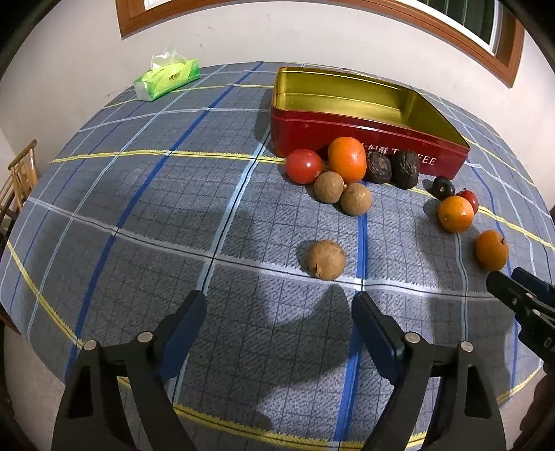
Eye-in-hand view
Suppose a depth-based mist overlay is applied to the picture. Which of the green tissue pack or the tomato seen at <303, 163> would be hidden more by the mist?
The green tissue pack
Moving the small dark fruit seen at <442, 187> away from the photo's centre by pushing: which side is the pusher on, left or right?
Left
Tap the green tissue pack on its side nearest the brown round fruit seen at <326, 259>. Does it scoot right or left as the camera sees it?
Left
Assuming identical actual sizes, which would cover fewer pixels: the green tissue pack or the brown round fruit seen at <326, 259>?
The green tissue pack
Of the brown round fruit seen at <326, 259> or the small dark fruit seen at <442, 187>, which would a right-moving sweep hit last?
The small dark fruit
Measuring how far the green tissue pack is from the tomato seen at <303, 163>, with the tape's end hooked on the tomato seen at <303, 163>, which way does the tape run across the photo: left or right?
Left
